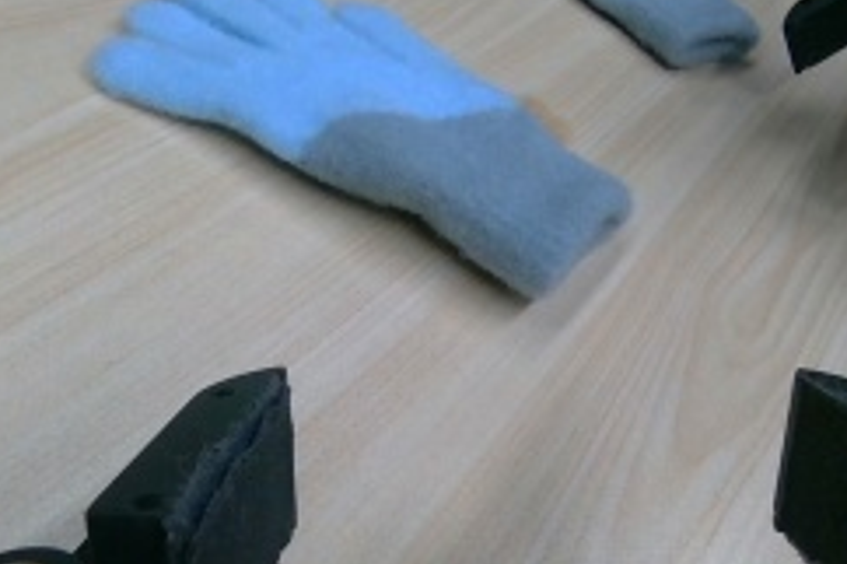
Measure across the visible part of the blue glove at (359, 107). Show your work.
Actual size ≈ 13.3 cm
Edge pixels: (144, 2), (610, 229)
Size in the image = √((610 − 144)² + (229 − 2)²) = 518 px
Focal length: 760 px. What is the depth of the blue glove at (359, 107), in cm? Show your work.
Depth = focal length × actual size ÷ size in the image = 760 × 13.3 ÷ 518 = 19.5 cm
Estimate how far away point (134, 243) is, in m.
0.16
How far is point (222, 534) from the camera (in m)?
0.07
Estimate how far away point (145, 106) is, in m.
0.18
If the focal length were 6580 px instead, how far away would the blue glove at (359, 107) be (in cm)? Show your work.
Depth = focal length × actual size ÷ size in the image = 6580 × 13.3 ÷ 518 = 168.9 cm
